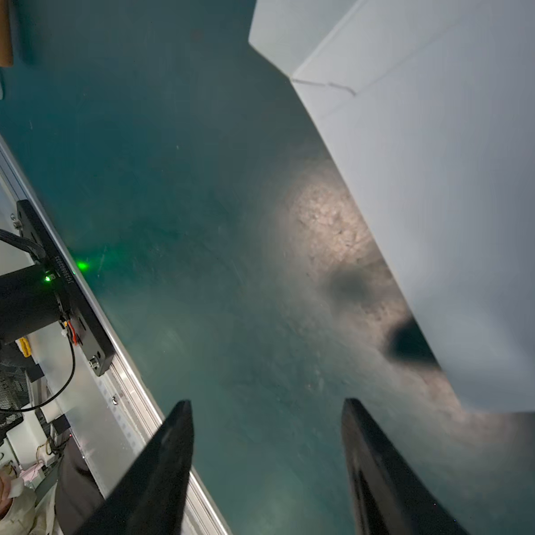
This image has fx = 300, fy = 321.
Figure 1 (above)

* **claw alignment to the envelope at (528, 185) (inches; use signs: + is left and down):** [-2.4, -2.7]
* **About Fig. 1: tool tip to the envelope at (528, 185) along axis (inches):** 0.2
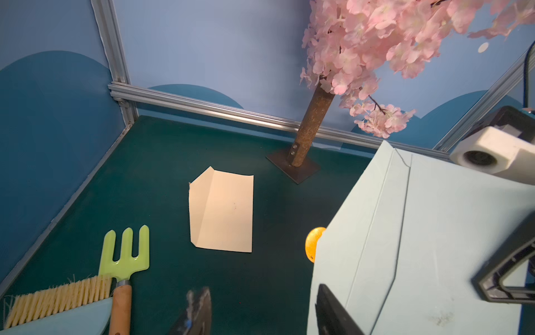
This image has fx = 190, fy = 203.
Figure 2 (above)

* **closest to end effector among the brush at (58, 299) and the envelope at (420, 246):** envelope
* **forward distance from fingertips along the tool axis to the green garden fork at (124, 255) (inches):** 6.8
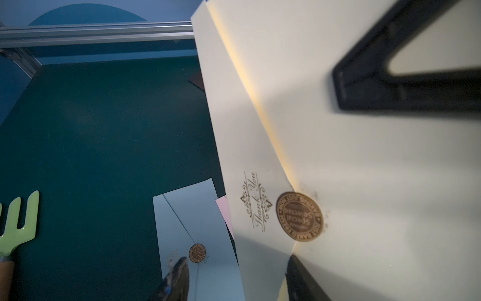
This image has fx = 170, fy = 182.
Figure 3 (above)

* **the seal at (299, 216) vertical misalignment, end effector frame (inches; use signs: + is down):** -1.2
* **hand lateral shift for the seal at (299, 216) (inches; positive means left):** -1.2
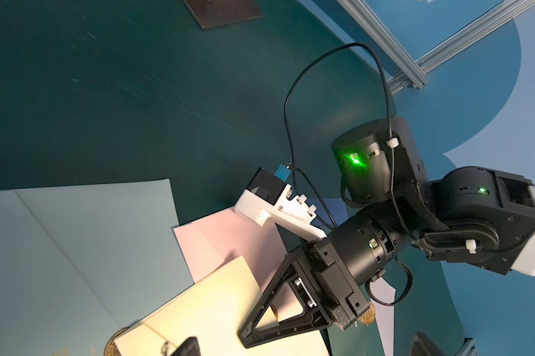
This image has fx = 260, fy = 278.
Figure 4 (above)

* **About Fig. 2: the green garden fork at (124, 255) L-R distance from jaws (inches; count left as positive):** 9.4
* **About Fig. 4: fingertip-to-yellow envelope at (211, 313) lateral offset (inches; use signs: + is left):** 3.1
